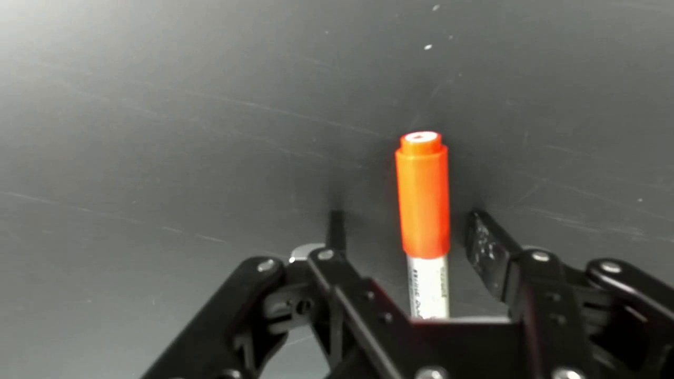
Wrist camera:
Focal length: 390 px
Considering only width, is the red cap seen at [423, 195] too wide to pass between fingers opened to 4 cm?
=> no
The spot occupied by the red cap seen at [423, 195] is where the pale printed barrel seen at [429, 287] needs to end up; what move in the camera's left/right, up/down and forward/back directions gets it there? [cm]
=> 1 cm to the left, 4 cm up, 2 cm back
